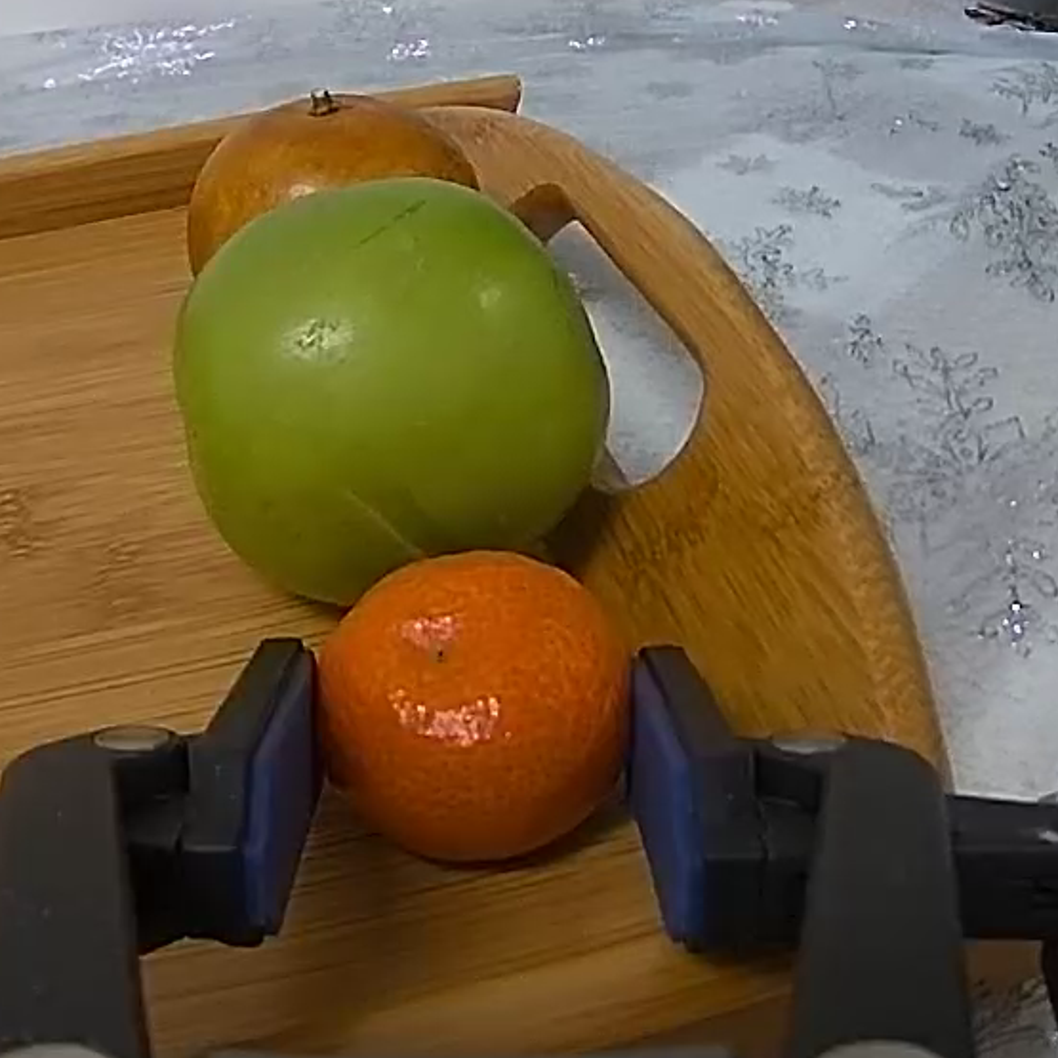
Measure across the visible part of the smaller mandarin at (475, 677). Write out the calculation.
True size ≈ 3.3 cm
Endpoints: (475, 551), (475, 866)
Size in pixels = 866 - 551 = 315 px
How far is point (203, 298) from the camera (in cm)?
19.0
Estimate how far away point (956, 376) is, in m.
0.27
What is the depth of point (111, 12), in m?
0.64
